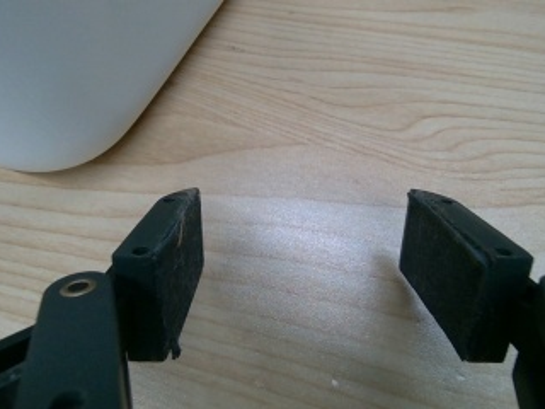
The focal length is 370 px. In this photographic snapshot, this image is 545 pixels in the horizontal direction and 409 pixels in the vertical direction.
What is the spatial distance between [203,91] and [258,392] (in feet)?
0.36

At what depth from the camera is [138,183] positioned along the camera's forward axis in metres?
0.13

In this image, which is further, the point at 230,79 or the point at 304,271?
the point at 230,79

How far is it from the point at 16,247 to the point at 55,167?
0.098 feet

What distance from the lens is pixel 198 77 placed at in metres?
0.15

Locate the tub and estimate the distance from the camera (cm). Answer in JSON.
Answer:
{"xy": [41, 84], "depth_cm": 9.3}

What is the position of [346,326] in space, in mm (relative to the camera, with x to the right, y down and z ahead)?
(21, 35, 105)

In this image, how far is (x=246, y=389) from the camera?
9.9cm

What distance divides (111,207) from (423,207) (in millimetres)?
98

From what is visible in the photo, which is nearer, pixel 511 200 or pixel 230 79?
pixel 511 200

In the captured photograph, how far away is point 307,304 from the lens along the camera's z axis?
4.27 inches

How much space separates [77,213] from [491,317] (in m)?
0.12

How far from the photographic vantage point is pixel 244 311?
0.11 m

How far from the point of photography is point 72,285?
2.61 inches

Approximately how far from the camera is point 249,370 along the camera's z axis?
10.1 centimetres

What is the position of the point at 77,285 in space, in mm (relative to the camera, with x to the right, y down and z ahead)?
(-35, 15, 67)

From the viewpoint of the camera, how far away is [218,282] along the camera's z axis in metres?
0.11

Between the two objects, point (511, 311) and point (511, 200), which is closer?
point (511, 311)
